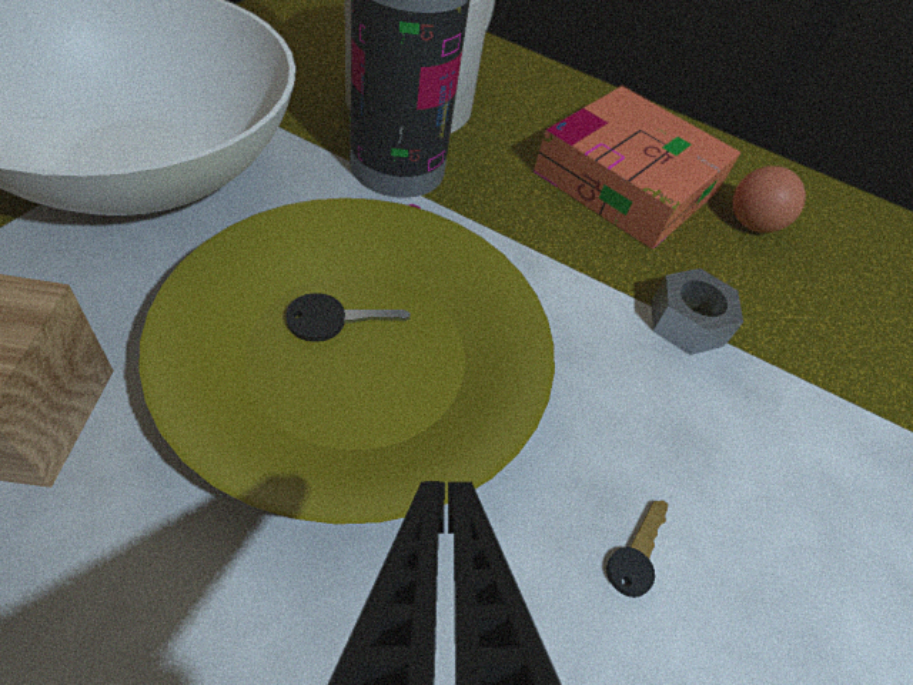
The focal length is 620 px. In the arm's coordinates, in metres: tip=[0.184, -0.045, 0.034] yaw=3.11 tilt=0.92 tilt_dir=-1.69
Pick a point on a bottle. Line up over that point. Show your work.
Bottle: pixel (404, 92)
Where the gripper would land if lowered vertically: (413, 601)
Offset right in the picture ≈ -0.020 m
Offset up in the picture ≈ 0.225 m
Picture right, in the arm's axes = (cos(yaw), sin(yaw)) = (cos(3.11), sin(3.11)) = (-1.000, 0.032)
Picture up, in the arm's axes = (-sin(yaw), cos(yaw)) = (-0.032, -1.000)
Move = offset right × picture right + offset up × picture up = -0.020 × (-1.000, 0.032) + 0.225 × (-0.032, -1.000) = (0.013, -0.226) m
Target = tip + move = (0.184, -0.045) + (0.013, -0.226) = (0.197, -0.271) m
Distance to move = √(0.013² + (-0.226)²) = 0.226 m
Lined up already (within 0.02 m)? 0.226 ≥ 0.02, so no
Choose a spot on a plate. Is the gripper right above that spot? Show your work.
Plate: pixel (357, 384)
Where the gripper would land if lowered vertically: (413, 601)
Offset right in the picture ≈ -0.030 m
Offset up in the picture ≈ 0.090 m
Picture right, in the arm's axes = (cos(yaw), sin(yaw)) = (cos(3.11), sin(3.11)) = (-1.000, 0.032)
Picture up, in the arm's axes = (-sin(yaw), cos(yaw)) = (-0.032, -1.000)
Move = offset right × picture right + offset up × picture up = -0.030 × (-1.000, 0.032) + 0.090 × (-0.032, -1.000) = (0.027, -0.091) m
Target = tip + move = (0.184, -0.045) + (0.027, -0.091) = (0.211, -0.136) m
Distance to move = √(0.027² + (-0.091)²) = 0.095 m
Lined up (within 0.02 m)? 0.095 ≥ 0.02, so no
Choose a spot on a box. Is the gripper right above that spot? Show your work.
Box: pixel (634, 164)
Where the gripper would land if lowered vertically: (413, 601)
Offset right in the picture ≈ 0.115 m
Offset up in the picture ≈ 0.240 m
Picture right, in the arm's axes = (cos(yaw), sin(yaw)) = (cos(3.11), sin(3.11)) = (-1.000, 0.032)
Picture up, in the arm's axes = (-sin(yaw), cos(yaw)) = (-0.032, -1.000)
Move = offset right × picture right + offset up × picture up = 0.115 × (-1.000, 0.032) + 0.240 × (-0.032, -1.000) = (-0.123, -0.236) m
Target = tip + move = (0.184, -0.045) + (-0.123, -0.236) = (0.061, -0.281) m
Distance to move = √((-0.123)² + (-0.236)²) = 0.266 m
Lined up (within 0.02 m)? 0.266 ≥ 0.02, so no
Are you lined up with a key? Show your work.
Key: pixel (638, 555)
Where the gripper would land if lowered vertically: (413, 601)
Offset right in the picture ≈ 0.087 m
Offset up in the picture ≈ 0.020 m
Picture right, in the arm's axes = (cos(yaw), sin(yaw)) = (cos(3.11), sin(3.11)) = (-1.000, 0.032)
Picture up, in the arm's axes = (-sin(yaw), cos(yaw)) = (-0.032, -1.000)
Move = offset right × picture right + offset up × picture up = 0.087 × (-1.000, 0.032) + 0.020 × (-0.032, -1.000) = (-0.088, -0.017) m
Target = tip + move = (0.184, -0.045) + (-0.088, -0.017) = (0.096, -0.062) m
Distance to move = √((-0.088)² + (-0.017)²) = 0.090 m
Lined up (within 0.02 m)? 0.090 ≥ 0.02, so no
